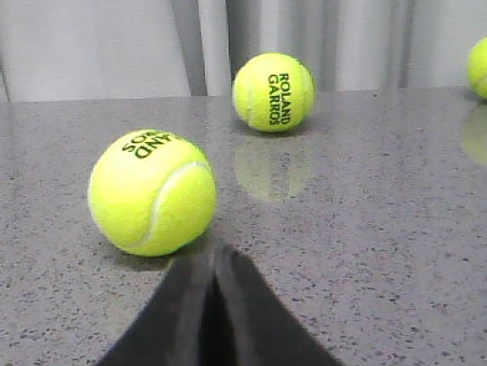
Width of the yellow tennis ball please. In cm, please. Answer: 6.8
